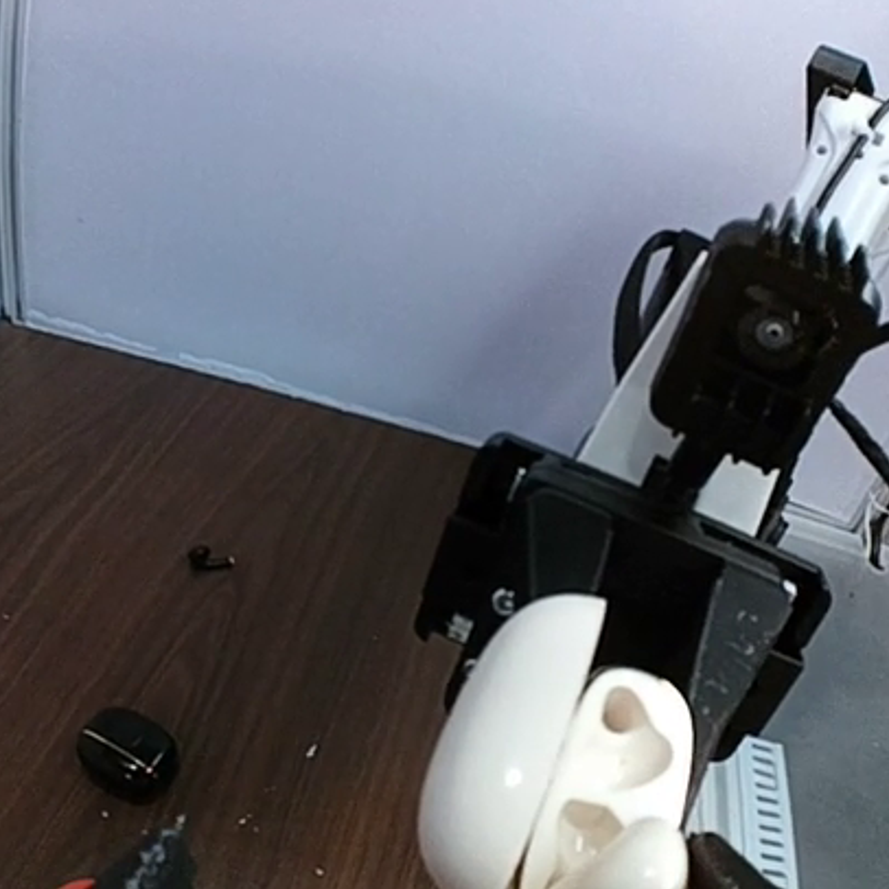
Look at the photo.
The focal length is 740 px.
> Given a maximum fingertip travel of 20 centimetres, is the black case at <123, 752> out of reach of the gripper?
Yes
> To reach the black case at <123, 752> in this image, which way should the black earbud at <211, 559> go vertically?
Down
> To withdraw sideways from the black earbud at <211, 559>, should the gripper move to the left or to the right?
Right
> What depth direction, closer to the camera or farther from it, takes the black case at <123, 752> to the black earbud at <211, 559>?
Farther
